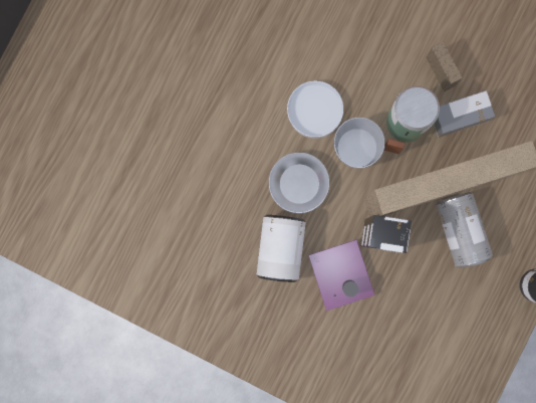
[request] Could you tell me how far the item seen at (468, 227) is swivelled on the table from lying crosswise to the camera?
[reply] 73°
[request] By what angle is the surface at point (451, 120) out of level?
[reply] 0°
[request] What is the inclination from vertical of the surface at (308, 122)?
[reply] 90°
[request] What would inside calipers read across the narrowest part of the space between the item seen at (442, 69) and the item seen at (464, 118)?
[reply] 1.1 inches
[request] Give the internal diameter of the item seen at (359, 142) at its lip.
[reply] 3.3 inches
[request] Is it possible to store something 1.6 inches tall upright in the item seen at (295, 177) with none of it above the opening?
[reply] No
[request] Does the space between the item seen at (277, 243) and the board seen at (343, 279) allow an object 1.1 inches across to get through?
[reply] No
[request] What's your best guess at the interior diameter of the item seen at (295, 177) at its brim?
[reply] 4.1 inches
